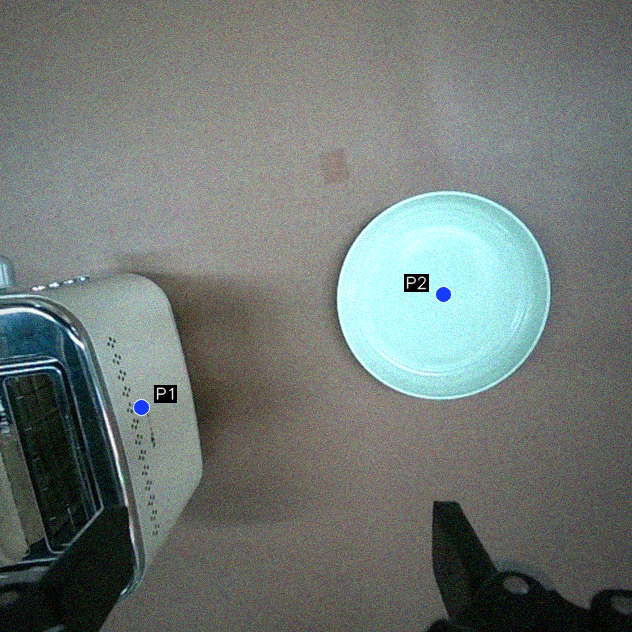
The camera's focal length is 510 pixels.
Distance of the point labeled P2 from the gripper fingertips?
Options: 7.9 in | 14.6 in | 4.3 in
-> 14.6 in
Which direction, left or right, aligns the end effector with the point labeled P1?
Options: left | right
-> left
